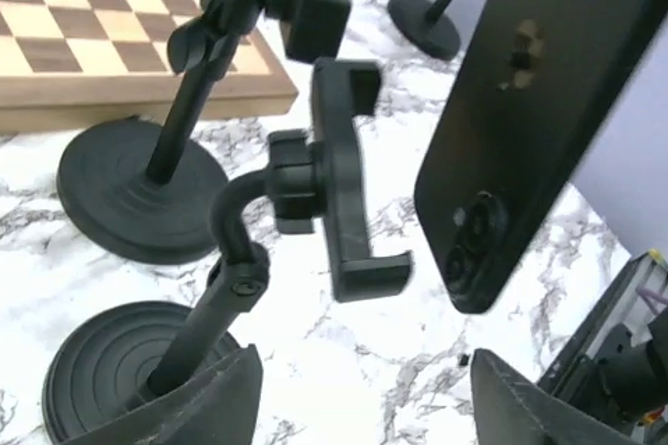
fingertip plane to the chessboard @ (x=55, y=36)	29 centimetres
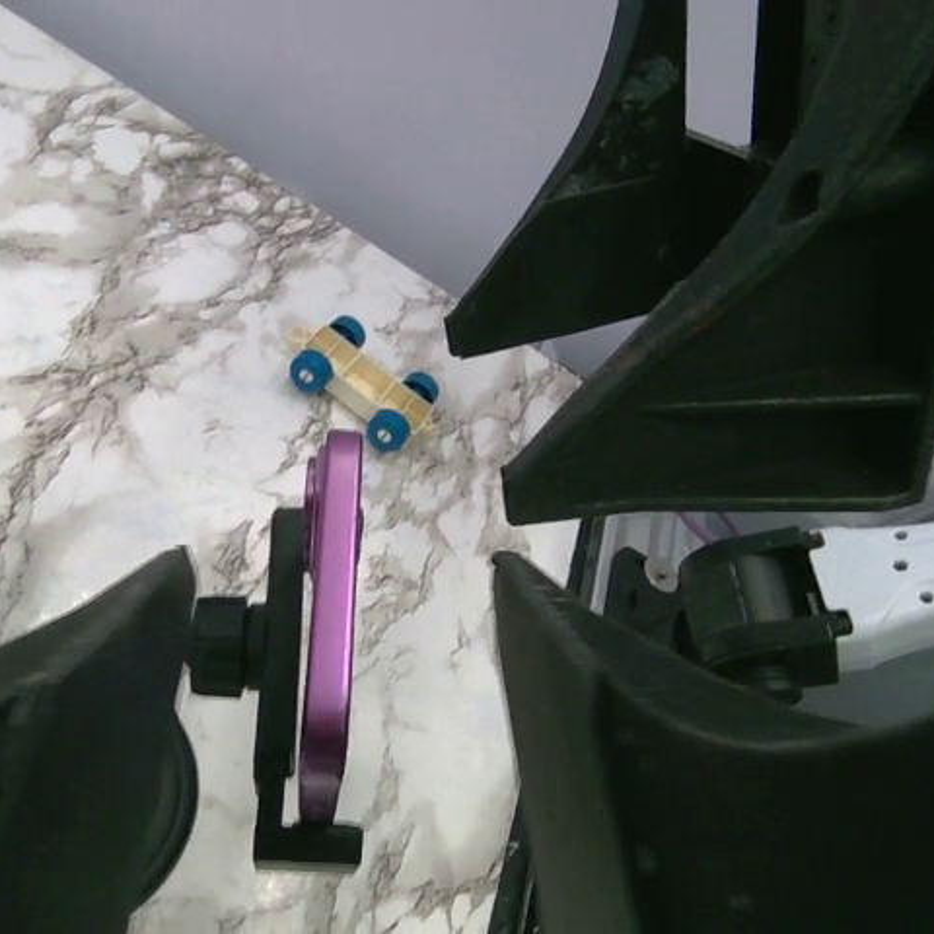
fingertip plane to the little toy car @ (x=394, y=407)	28 centimetres
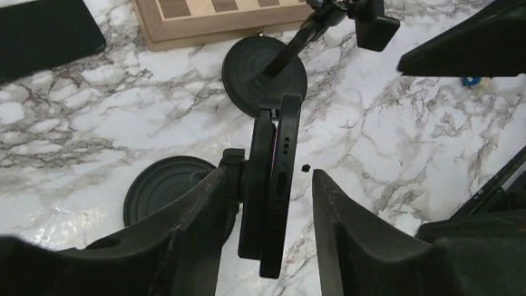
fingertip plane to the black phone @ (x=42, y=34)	22 centimetres
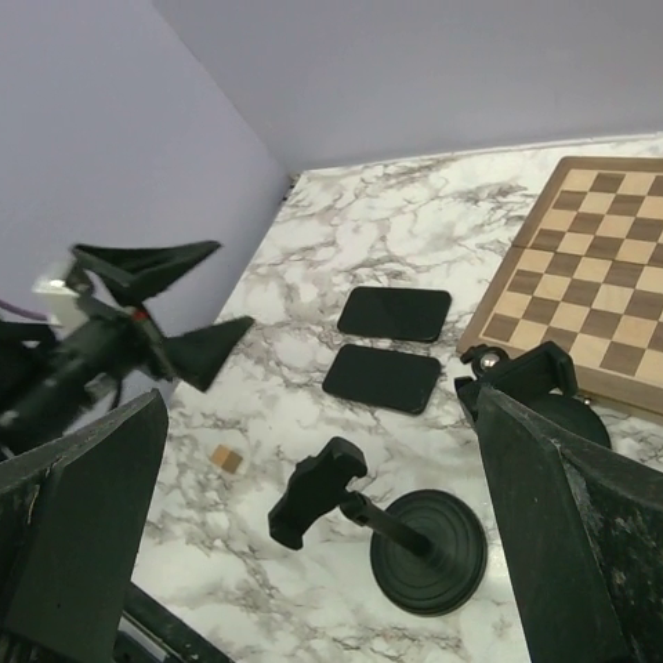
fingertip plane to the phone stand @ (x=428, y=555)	8 centimetres
